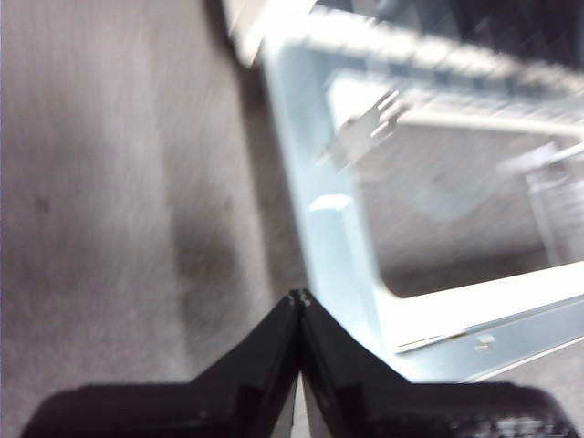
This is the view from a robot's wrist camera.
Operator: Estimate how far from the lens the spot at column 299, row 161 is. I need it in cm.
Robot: 17.2 centimeters.
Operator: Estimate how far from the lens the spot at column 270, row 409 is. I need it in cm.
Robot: 8.0 centimeters.
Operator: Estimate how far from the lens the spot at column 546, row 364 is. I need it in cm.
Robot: 27.9 centimeters.
